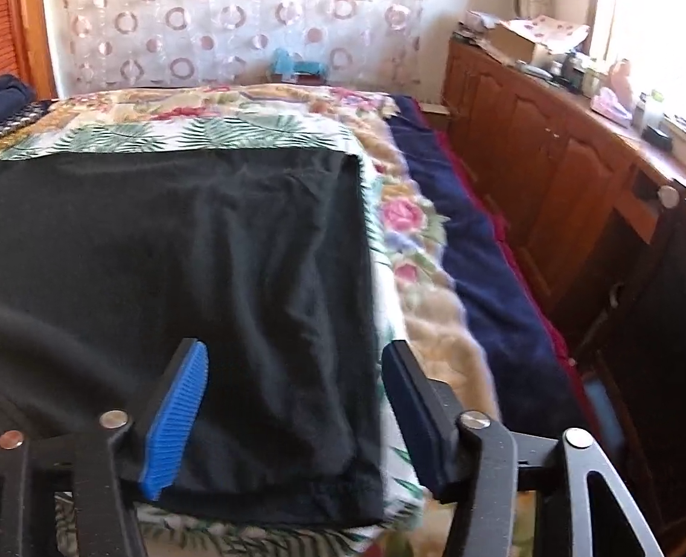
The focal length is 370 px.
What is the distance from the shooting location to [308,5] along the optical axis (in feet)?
5.254

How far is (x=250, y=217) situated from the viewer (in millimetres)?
301

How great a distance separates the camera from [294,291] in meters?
0.247

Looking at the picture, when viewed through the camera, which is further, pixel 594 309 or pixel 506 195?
pixel 506 195

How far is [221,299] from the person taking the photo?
0.779 feet

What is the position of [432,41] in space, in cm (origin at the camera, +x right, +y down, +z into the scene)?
(53.0, -127.7, 176.8)

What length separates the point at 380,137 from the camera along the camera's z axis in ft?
3.511

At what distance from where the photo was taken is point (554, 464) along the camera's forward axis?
0.070m

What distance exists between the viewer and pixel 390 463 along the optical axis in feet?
0.611

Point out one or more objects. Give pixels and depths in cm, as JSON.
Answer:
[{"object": "wooden cabinet", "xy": [569, 168], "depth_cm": 108.5}, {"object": "floral quilt", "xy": [424, 276], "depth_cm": 66.2}, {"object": "navy blanket", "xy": [479, 264], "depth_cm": 70.1}]

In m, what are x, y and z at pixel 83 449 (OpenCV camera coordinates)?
(-0.051, 0.036, 0.058)

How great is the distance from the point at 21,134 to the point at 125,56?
176.8 cm

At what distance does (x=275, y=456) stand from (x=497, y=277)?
60.7 centimetres

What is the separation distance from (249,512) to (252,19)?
6.915ft

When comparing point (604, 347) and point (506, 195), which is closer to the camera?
point (604, 347)

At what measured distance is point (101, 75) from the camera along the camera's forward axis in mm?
1657

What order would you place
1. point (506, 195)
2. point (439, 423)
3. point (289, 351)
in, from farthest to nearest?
point (506, 195) → point (289, 351) → point (439, 423)

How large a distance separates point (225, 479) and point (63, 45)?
247.0cm
